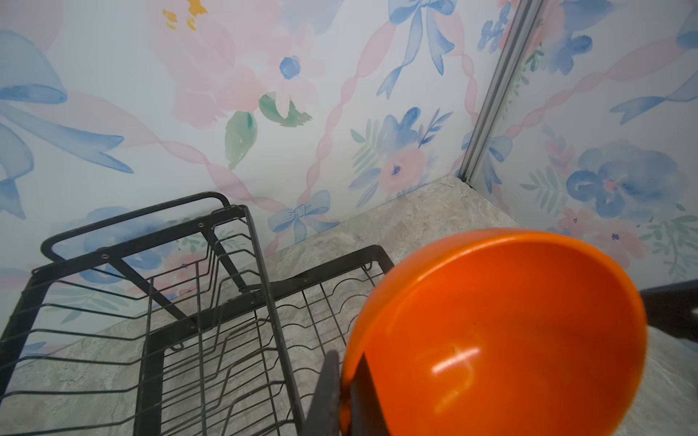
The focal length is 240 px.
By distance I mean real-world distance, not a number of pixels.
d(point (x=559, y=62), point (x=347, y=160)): 44.4 cm
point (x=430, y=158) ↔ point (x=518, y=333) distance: 56.8 cm
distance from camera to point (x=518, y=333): 12.3 cm
